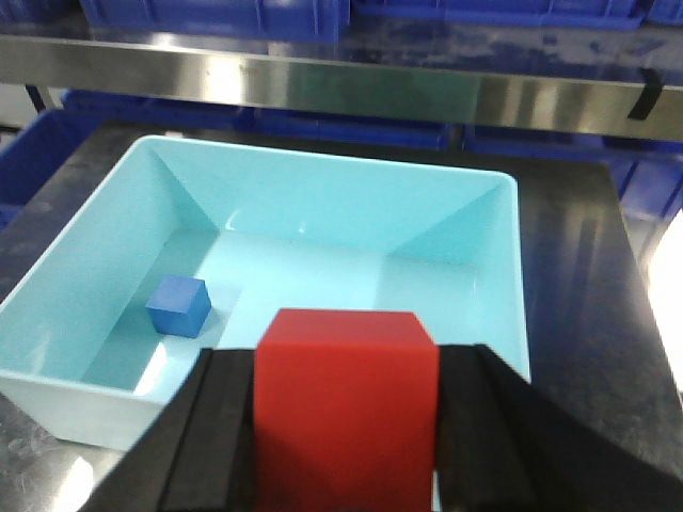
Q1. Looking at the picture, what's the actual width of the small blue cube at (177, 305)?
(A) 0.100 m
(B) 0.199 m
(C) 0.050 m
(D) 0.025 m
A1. C

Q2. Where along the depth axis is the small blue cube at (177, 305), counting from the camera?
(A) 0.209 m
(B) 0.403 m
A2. B

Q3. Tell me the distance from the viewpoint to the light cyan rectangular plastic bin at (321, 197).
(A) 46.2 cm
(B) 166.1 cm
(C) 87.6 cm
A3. A

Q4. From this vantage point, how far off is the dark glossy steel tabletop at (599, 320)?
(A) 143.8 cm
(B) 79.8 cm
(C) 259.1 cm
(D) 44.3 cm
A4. D

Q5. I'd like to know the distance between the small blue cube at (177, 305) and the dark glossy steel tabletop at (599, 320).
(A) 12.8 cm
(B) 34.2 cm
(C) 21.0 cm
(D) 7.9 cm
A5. B

